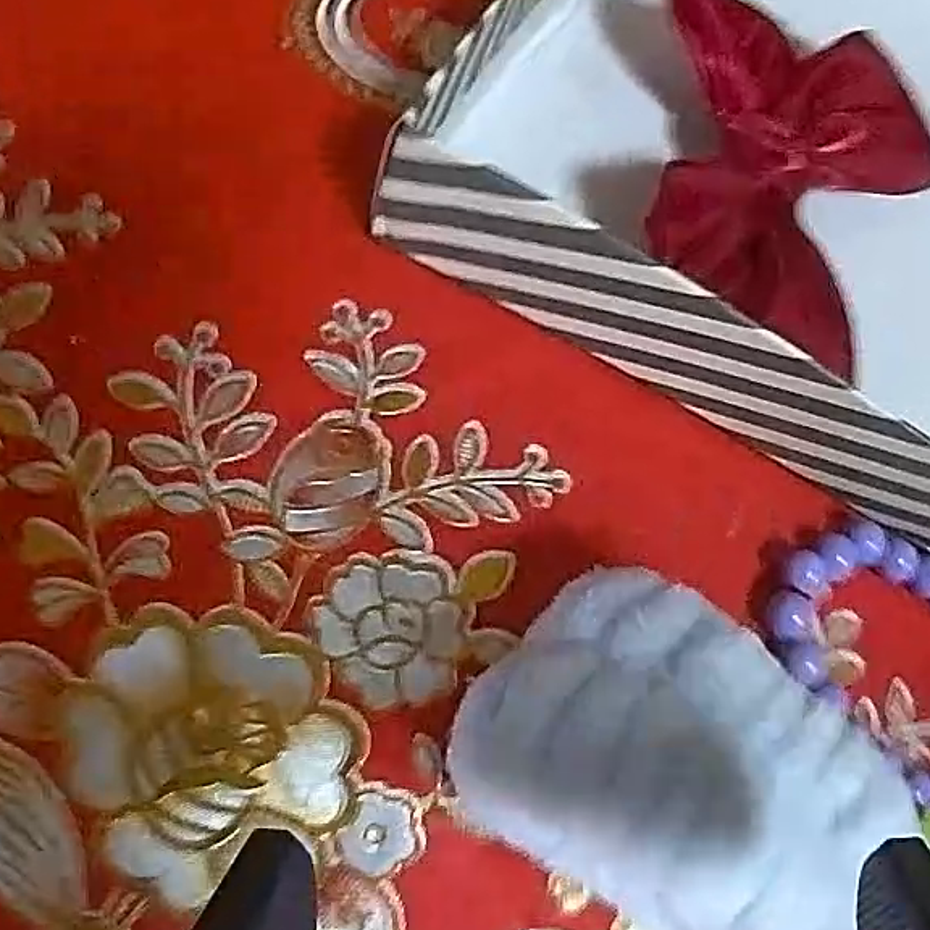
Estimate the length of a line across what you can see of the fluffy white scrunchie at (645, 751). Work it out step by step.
True size ≈ 4.6 cm
Opposite edges: (616, 908), (781, 666)
Size in pixels = √((781 − 616)² + (908 − 666)²) = 293 px
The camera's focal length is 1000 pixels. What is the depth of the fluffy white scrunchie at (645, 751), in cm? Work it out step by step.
Depth = focal length × true size / size in pixels = 1000 × 4.6 / 293 = 15.7 cm
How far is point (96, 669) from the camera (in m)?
0.154
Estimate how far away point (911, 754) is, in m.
0.204
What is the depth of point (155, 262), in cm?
17.1
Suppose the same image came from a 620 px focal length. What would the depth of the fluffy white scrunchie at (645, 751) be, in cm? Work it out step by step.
Depth = focal length × true size / size in pixels = 620 × 4.6 / 293 = 9.7 cm
